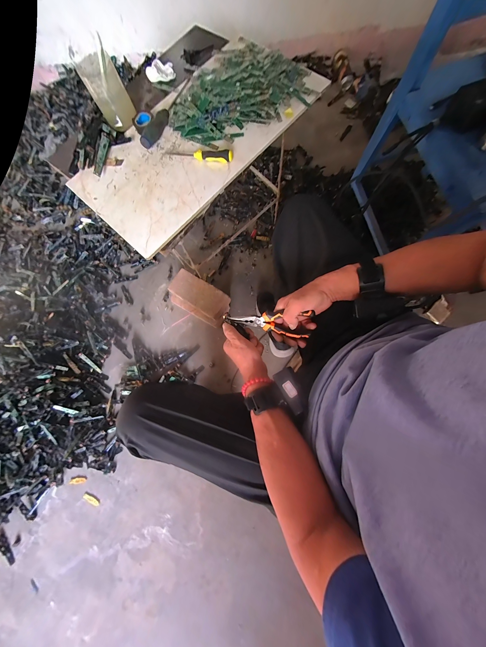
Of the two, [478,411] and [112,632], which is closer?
[478,411]

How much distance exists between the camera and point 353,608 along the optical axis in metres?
0.181

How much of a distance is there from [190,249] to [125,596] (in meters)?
1.195

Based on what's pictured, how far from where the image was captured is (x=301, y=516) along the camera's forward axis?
0.250m

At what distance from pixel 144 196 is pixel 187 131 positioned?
179 mm

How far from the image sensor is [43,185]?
98.9 centimetres

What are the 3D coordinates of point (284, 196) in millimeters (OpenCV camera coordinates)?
(166, -509, 874)

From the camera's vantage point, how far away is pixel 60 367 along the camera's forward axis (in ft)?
2.561

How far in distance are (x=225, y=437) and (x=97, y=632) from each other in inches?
35.96

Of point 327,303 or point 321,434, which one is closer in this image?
point 321,434

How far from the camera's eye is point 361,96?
0.864 meters

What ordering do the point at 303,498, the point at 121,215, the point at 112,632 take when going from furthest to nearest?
the point at 112,632 > the point at 121,215 > the point at 303,498

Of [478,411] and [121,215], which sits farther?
[121,215]

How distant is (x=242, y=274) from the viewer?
0.904m

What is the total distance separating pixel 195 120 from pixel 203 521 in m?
1.109

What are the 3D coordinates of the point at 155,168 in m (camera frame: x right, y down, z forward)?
(-0.195, -0.347, 0.488)

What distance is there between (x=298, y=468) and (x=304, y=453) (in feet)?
0.077

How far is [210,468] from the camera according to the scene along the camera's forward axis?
32.9cm

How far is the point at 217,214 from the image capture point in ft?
3.108

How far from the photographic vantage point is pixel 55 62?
3.243 ft

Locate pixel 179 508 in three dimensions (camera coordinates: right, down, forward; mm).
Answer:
(-210, 614, 723)

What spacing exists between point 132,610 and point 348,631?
0.887m

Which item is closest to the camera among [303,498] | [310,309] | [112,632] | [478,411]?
[478,411]
